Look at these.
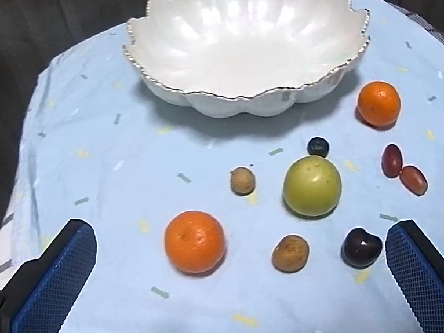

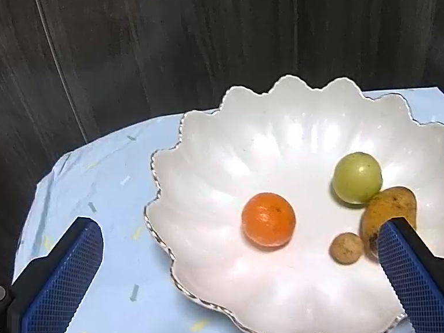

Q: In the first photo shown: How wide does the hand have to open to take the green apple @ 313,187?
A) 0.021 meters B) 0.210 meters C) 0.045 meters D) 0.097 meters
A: C)
